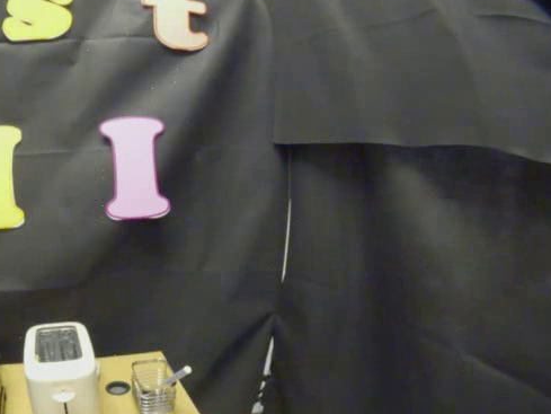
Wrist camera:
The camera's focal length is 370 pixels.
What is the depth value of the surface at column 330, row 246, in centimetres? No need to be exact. Around 92 centimetres.
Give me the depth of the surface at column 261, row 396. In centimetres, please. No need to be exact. Around 107 centimetres.
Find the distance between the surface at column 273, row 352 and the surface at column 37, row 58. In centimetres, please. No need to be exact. Around 120 centimetres.
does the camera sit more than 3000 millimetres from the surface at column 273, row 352 No.
